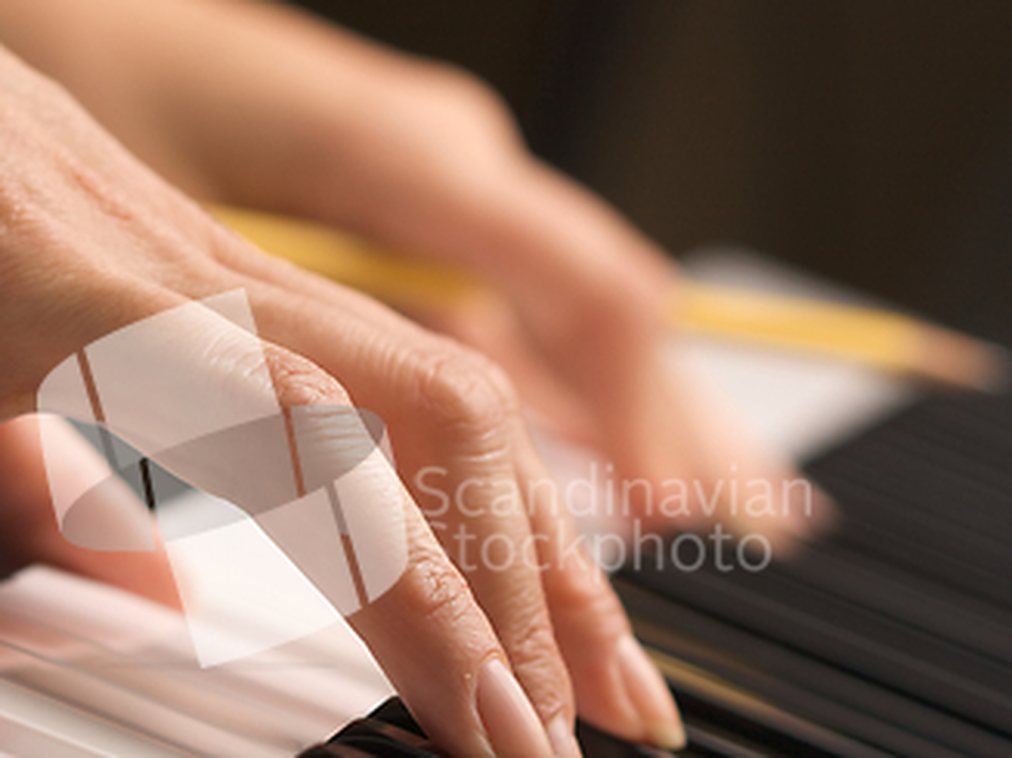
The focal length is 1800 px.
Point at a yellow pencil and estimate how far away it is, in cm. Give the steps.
Position in the image: (682, 307)
Edge pixels: (211, 208), (1010, 363)
Size in the image = √((1010 - 211)² + (363 - 208)²) = 814 px
Actual size ≈ 18.1 cm
Depth = focal length × actual size / size in the image = 1800 × 18.1 / 814 = 40.0 cm
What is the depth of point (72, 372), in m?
0.211
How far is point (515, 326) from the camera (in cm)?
39.8
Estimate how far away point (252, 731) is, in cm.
19.9
